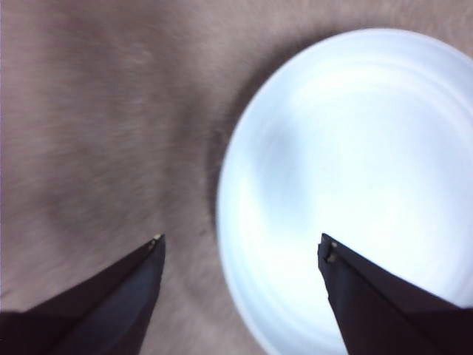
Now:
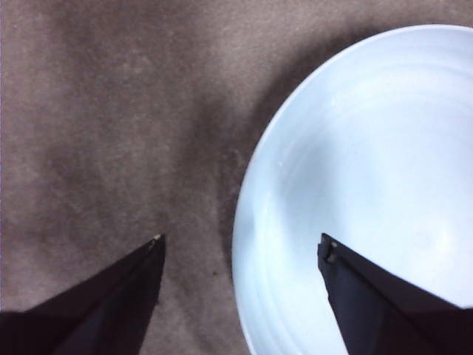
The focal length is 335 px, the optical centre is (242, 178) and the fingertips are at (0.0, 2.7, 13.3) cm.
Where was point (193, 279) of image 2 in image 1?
[183, 239]
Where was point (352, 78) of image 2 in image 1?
[316, 72]
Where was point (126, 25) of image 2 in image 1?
[131, 23]
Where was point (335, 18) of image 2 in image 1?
[305, 23]
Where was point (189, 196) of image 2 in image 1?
[181, 167]
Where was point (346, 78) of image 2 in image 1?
[311, 71]
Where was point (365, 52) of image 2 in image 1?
[325, 52]
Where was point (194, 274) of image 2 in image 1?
[183, 234]
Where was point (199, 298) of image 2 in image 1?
[188, 254]
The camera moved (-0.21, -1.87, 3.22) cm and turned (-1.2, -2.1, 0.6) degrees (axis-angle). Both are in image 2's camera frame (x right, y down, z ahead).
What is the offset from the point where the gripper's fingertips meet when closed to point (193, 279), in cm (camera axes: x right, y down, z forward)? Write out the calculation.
Same point in image 1: (183, 239)
Lens distortion: small
Corrected for the turn = (183, 239) rotated by (1.2, 2.1, -0.6) degrees = (196, 232)
Shift in y = 232 − 279 = -47 px
Pixels from centre = 232 − 178 = 54 px
Depth = (focal length × move down − pixels from centre × move ahead) ÷ shift = (335 × (-1.87) − 54 × 3.22) ÷ (-47) = (-626.45 − 173.88) ÷ (-47) = -800.33 ÷ (-47) = 17.0 cm
Right of the camera = (x − centre x) × depth ÷ focal length = (193 − 242) × 17.0 ÷ 335 = -2.5 cm
Down from the camera = (y − centre y) × depth ÷ focal length = (279 − 178) × 17.0 ÷ 335 = 5.1 cm
Offset = (right, down, depth) − fingertips = (-2.5, 5.1, 17.0) − (0.0, 2.7, 13.3) = (-2.5, 2.4, 3.7) cm
Between the fingers? no
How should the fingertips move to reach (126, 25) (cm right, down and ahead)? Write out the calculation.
Same point in image 1: (131, 23)
Lens distortion: small
Corrected for the turn = (131, 23) rotated by (1.2, 2.1, -0.6) degrees = (142, 17)
Shift in x = 142 − 126 = 16 px
Pixels from centre = 142 − 242 = -100 px
Depth = (focal length × move right − pixels from centre × move ahead) ÷ shift = (335 × (-0.21) − (-100) × 3.22) ÷ 16 = (-70.35 − (-322)) ÷ 16 = 251.65 ÷ 16 = 15.7 cm
Right of the camera = (x − centre x) × depth ÷ focal length = (126 − 242) × 15.7 ÷ 335 = -5.4 cm
Down from the camera = (y − centre y) × depth ÷ focal length = (25 − 178) × 15.7 ÷ 335 = -7.2 cm
Offset = (right, down, depth) − fingertips = (-5.4, -7.2, 15.7) − (0.0, 2.7, 13.3) = (-5.4, -9.9, 2.4) cm
Between the fingers? no
